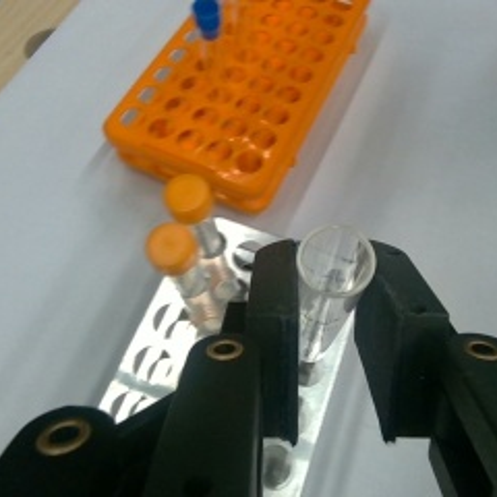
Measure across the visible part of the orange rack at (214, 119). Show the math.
Real size ≈ 12.5 cm
Edges: (171, 42), (314, 117)
Size in pixels = sqrt((314 - 171)^2 + (117 - 42)^2) = 161 px
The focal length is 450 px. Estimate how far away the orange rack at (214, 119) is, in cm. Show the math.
Depth = focal length * real size / size in pixels = 450 * 12.5 / 161 = 34.9 cm
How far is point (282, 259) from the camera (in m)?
0.098
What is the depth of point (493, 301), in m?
0.318
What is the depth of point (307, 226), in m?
0.337
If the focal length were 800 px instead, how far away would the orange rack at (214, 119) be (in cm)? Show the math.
Depth = focal length * real size / size in pixels = 800 * 12.5 / 161 = 62.1 cm
